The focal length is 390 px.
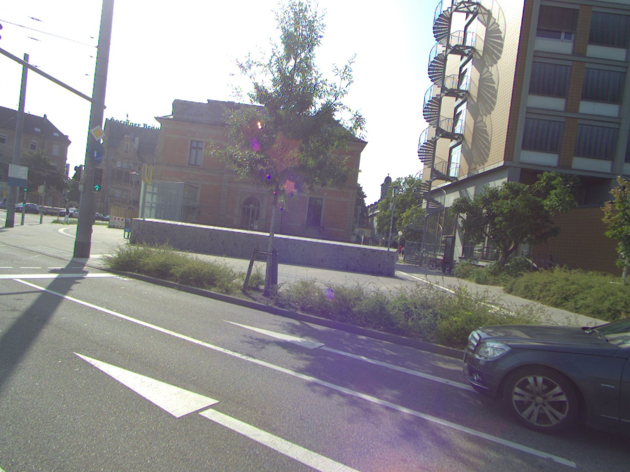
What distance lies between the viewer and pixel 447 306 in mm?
7754

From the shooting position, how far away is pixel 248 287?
10.5m

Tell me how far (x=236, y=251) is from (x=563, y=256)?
20.8m

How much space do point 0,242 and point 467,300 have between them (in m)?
18.2

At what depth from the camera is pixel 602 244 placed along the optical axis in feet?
76.0

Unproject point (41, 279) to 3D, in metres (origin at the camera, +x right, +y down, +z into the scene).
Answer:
(-6.23, 0.94, 8.49)

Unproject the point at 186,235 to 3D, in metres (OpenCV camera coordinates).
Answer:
(-7.00, -0.01, 20.68)

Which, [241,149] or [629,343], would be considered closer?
[629,343]

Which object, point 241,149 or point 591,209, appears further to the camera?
point 591,209

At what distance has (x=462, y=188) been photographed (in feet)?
111

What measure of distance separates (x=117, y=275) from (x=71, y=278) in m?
1.79

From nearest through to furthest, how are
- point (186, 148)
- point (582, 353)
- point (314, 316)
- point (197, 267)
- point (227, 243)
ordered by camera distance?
1. point (582, 353)
2. point (314, 316)
3. point (197, 267)
4. point (227, 243)
5. point (186, 148)

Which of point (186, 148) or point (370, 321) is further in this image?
point (186, 148)

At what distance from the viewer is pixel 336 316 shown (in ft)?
26.6

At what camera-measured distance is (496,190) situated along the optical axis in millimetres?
24699

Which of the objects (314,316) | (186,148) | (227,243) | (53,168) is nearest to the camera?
(314,316)

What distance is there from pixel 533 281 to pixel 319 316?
13086mm

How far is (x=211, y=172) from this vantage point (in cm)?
3779

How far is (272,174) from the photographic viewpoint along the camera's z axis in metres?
8.61

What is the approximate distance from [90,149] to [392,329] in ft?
39.1

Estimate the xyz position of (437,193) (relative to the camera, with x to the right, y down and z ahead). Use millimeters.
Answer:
(12278, -4131, 40072)

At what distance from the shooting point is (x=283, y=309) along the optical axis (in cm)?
827

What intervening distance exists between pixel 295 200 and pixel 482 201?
18555mm
